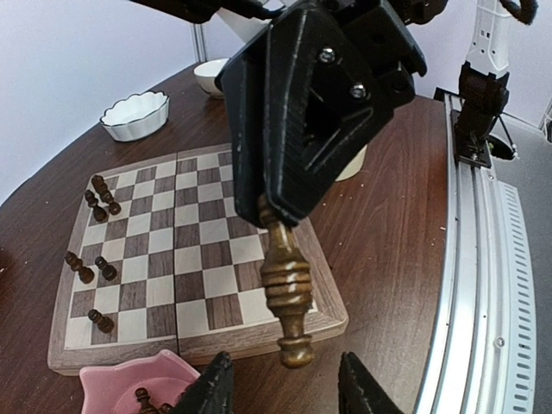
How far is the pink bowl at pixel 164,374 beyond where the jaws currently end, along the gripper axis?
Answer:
Approximately 2.5 inches
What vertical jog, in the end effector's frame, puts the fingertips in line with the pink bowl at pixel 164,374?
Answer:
4.5 inches down
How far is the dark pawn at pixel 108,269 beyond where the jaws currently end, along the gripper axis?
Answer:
Approximately 5.5 inches
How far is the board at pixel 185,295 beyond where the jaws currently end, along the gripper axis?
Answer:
Approximately 5.0 inches
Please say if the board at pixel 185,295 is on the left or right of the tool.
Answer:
Left
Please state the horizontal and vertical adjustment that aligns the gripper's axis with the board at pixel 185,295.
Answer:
3.6 inches left, then 3.1 inches down
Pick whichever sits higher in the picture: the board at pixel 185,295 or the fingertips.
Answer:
The board at pixel 185,295
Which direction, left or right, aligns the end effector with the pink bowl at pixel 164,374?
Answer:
Left
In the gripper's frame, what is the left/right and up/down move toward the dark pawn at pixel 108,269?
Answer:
6.9 inches left, then 2.5 inches down
